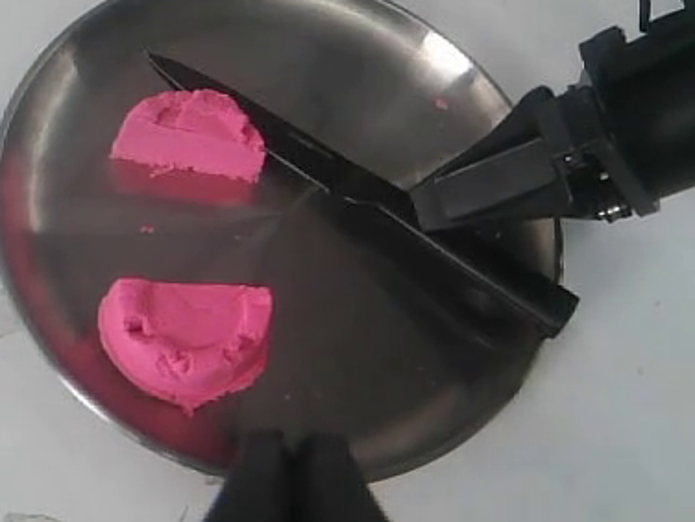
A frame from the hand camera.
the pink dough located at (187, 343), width 0.066 m
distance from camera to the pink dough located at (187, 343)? 0.355 m
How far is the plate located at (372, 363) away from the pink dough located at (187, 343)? 0.089 m
